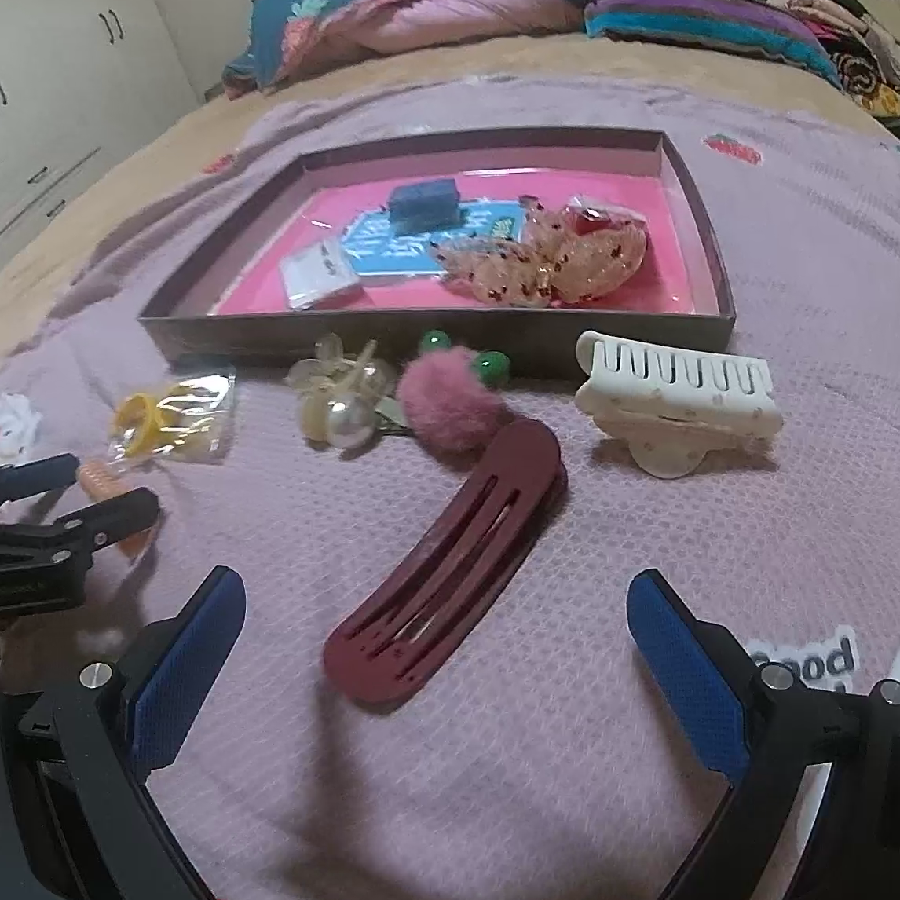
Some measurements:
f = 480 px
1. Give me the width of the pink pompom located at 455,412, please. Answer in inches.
That'd be about 1.2 inches.
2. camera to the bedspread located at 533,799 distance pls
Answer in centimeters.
10.6 centimeters, roughly.
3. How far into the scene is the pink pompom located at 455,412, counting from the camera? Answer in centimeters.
16.6 centimeters, roughly.
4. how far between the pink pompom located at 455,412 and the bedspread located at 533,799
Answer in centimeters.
About 12.7 centimeters apart.
